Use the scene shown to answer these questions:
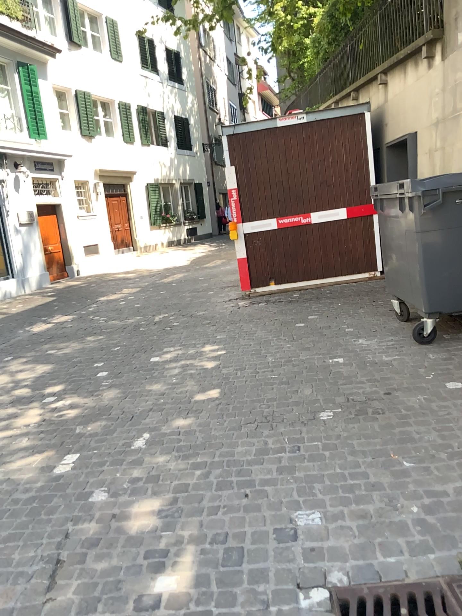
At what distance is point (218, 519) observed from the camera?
2.22 metres

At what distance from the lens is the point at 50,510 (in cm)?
247

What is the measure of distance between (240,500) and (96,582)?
711 mm

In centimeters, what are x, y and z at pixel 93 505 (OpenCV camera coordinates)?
(-66, 96, 245)

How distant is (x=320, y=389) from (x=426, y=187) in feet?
5.70

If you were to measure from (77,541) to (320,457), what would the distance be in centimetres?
123

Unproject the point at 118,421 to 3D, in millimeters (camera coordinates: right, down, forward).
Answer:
(-779, 785, 3496)

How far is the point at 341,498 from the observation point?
228cm

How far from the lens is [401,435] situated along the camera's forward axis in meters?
2.77

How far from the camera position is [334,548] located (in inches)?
77.6

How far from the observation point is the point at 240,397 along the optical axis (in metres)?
3.65

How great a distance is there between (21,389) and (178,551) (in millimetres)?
3011

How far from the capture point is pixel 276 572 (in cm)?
188

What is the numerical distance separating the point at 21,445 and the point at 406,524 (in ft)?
7.92

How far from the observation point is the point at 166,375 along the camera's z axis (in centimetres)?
441

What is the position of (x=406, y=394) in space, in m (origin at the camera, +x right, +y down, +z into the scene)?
(1.12, 0.57, 3.30)

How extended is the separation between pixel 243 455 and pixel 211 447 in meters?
0.22

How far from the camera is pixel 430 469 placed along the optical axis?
2.41 m
